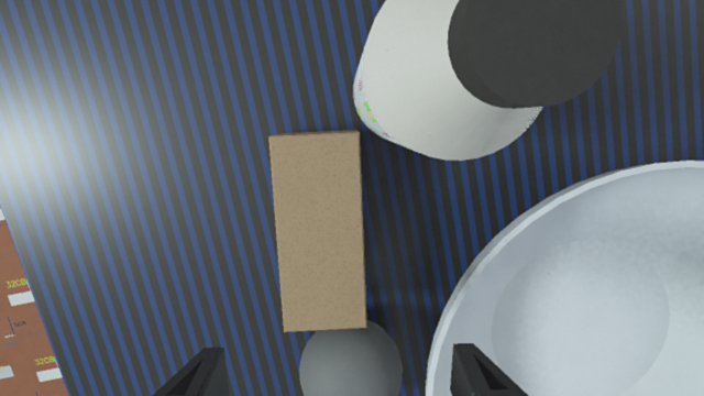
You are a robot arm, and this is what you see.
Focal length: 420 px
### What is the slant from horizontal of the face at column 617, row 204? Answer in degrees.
46

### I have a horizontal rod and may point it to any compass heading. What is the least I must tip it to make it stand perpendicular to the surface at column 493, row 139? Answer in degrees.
26

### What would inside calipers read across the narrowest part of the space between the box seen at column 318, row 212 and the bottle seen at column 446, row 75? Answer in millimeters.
7

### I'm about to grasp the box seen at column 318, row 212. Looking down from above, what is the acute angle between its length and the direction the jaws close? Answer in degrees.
88

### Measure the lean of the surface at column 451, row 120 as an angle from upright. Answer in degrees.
26

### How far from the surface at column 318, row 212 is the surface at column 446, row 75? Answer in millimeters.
131

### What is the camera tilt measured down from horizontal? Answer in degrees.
80

